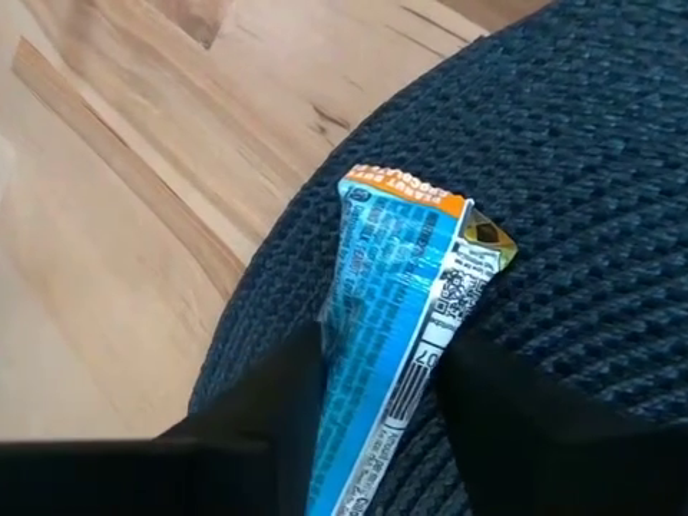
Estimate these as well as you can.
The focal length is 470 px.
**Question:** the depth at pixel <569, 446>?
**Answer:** Its depth is about 5.5 centimetres.

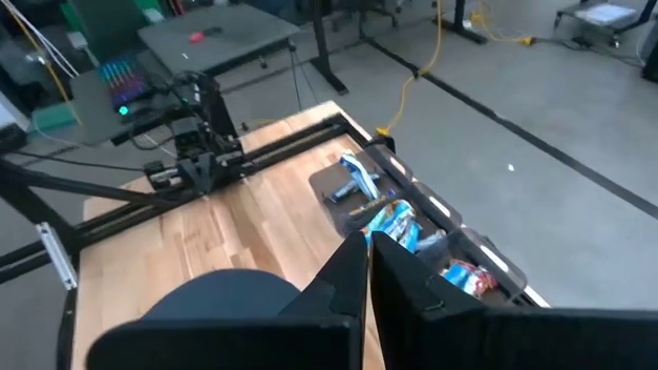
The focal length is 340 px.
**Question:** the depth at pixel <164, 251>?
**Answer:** Its depth is about 75.9 centimetres.

